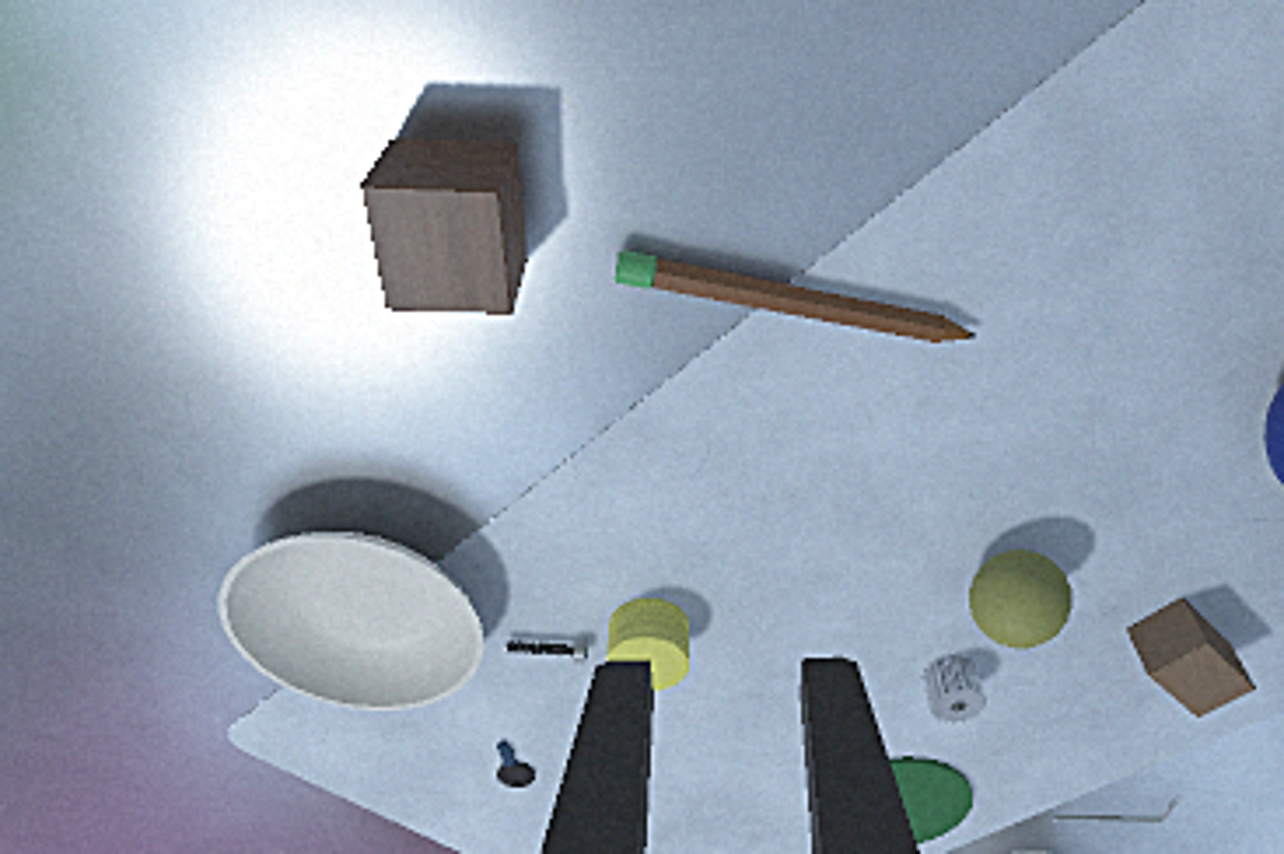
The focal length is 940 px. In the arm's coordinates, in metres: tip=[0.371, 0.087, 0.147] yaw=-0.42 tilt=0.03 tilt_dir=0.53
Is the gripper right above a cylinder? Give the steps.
Cylinder: at (652, 635)
Going straight down, the gripper lands at: (702, 75)
Offset right in the image: about -0.029 m
Offset up in the image: about -0.219 m
Image right, in the arm's axes = (cos(yaw), sin(yaw)) = (cos(-0.42), sin(-0.42)) = (0.913, -0.408)
Image up, in the arm's axes = (-sin(yaw), cos(yaw)) = (0.408, 0.913)
Move = offset right * image right + offset up * image up = -0.029 * (0.913, -0.408) + (-0.219) * (0.408, 0.913) = (-0.116, -0.188) m
Target = tip + move = (0.371, 0.087) + (-0.116, -0.188) = (0.255, -0.101) m
Distance to move = sqrt((-0.116)^2 + (-0.188)^2) = 0.221 m
Lined up (within 0.02 m)? 0.221 >= 0.02, so no
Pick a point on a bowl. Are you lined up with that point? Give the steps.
Bowl: at (351, 621)
Going straight down, the gripper lands at: (702, 75)
Offset right in the image: about -0.168 m
Offset up in the image: about -0.225 m
Image right, in the arm's axes = (cos(yaw), sin(yaw)) = (cos(-0.42), sin(-0.42)) = (0.913, -0.408)
Image up, in the arm's axes = (-sin(yaw), cos(yaw)) = (0.408, 0.913)
Move = offset right * image right + offset up * image up = -0.168 * (0.913, -0.408) + (-0.225) * (0.408, 0.913) = (-0.245, -0.137) m
Target = tip + move = (0.371, 0.087) + (-0.245, -0.137) = (0.126, -0.050) m
Distance to move = sqrt((-0.245)^2 + (-0.137)^2) = 0.281 m
Lined up (within 0.02 m)? 0.281 >= 0.02, so no
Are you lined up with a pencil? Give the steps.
Pencil: at (785, 299)
Going straight down, the gripper lands at: (702, 75)
Offset right in the image: about 0.027 m
Offset up in the image: about -0.067 m
Image right, in the arm's axes = (cos(yaw), sin(yaw)) = (cos(-0.42), sin(-0.42)) = (0.913, -0.408)
Image up, in the arm's axes = (-sin(yaw), cos(yaw)) = (0.408, 0.913)
Move = offset right * image right + offset up * image up = 0.027 * (0.913, -0.408) + (-0.067) * (0.408, 0.913) = (-0.003, -0.072) m
Target = tip + move = (0.371, 0.087) + (-0.003, -0.072) = (0.368, 0.015) m
Distance to move = sqrt((-0.003)^2 + (-0.072)^2) = 0.072 m
Lined up (within 0.02 m)? 0.072 >= 0.02, so no
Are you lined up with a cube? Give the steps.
Cube: at (446, 225)
Going straight down, the gripper lands at: (702, 75)
Offset right in the image: about -0.075 m
Offset up in the image: about -0.027 m
Image right, in the arm's axes = (cos(yaw), sin(yaw)) = (cos(-0.42), sin(-0.42)) = (0.913, -0.408)
Image up, in the arm's axes = (-sin(yaw), cos(yaw)) = (0.408, 0.913)
Move = offset right * image right + offset up * image up = -0.075 * (0.913, -0.408) + (-0.027) * (0.408, 0.913) = (-0.079, 0.006) m
Target = tip + move = (0.371, 0.087) + (-0.079, 0.006) = (0.292, 0.093) m
Distance to move = sqrt((-0.079)^2 + 0.006^2) = 0.079 m
Lined up (within 0.02 m)? 0.079 >= 0.02, so no
